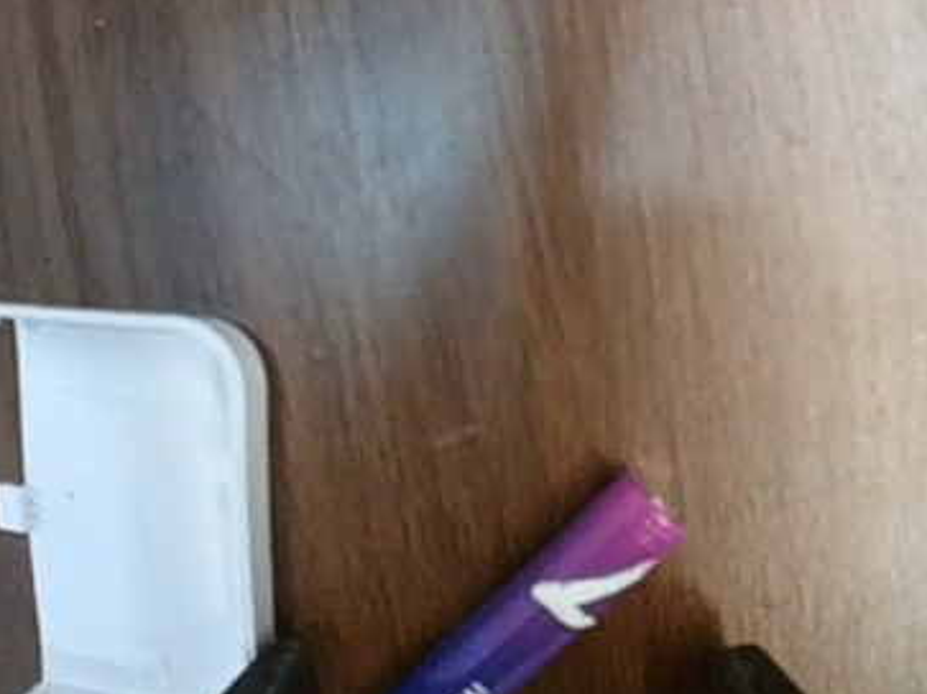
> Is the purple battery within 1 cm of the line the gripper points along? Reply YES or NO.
NO
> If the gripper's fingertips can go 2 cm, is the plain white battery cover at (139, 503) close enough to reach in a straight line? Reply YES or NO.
NO
